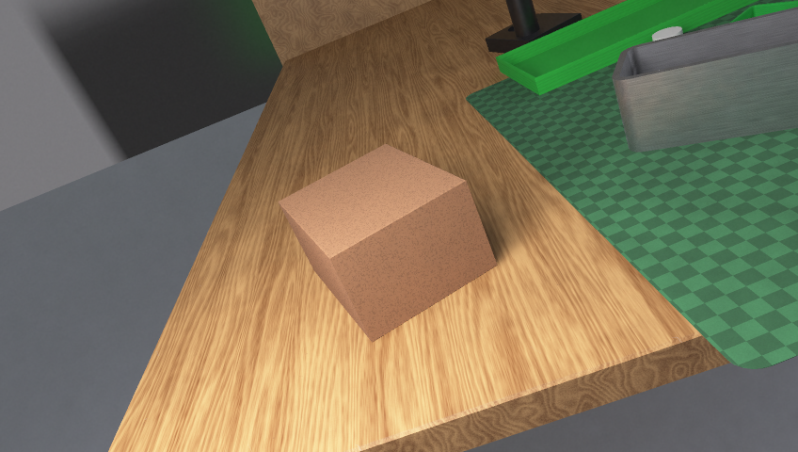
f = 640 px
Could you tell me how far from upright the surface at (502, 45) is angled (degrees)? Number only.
0
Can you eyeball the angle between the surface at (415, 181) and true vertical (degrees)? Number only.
90
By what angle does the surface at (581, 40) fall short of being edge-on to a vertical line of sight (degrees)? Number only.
89
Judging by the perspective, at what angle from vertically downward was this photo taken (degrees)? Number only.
64
